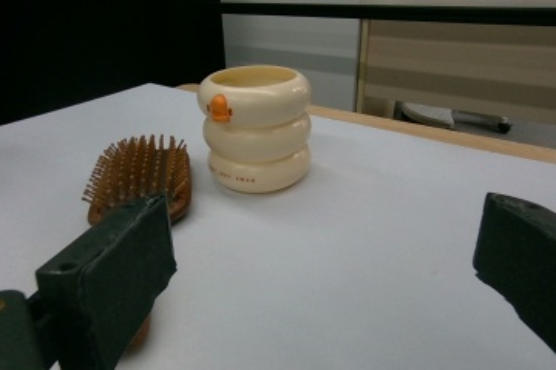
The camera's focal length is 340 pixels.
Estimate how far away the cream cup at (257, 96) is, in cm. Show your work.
True size ~ 9.4 cm
Endpoints: (198, 96), (309, 96)
Size in pixels = 309 - 198 = 111 px
Distance = focal length * true size / size in pixels = 340 * 9.4 / 111 = 28.8 cm
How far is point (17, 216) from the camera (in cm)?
29.3
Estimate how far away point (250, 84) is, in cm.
33.0
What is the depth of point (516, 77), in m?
1.206
